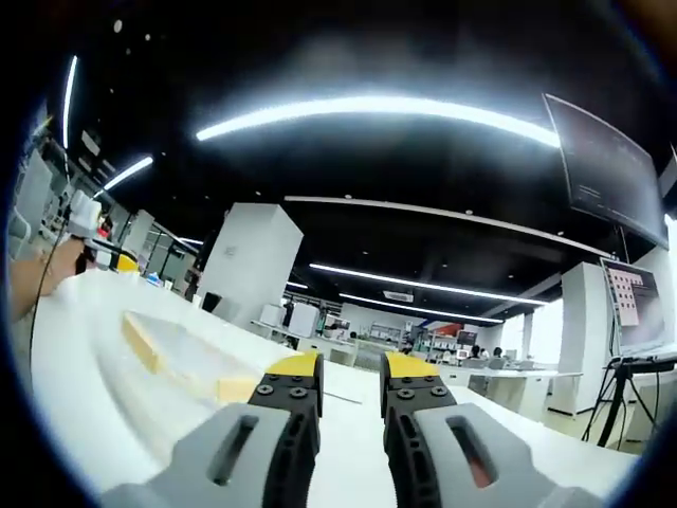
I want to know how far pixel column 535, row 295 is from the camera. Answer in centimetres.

Pixel column 535, row 295 lies at roughly 400.9 centimetres from the camera.

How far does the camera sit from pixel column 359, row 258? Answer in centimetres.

Pixel column 359, row 258 has a depth from the camera of 474.8 centimetres.

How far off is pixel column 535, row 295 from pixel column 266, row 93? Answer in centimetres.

The vector from pixel column 266, row 93 to pixel column 535, row 295 has a length of 639.5 centimetres.

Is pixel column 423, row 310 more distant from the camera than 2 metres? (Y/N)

Y

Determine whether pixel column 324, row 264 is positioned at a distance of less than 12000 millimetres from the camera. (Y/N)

Y

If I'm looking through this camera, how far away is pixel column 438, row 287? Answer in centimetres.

The camera sees pixel column 438, row 287 at a depth of 473.4 centimetres.

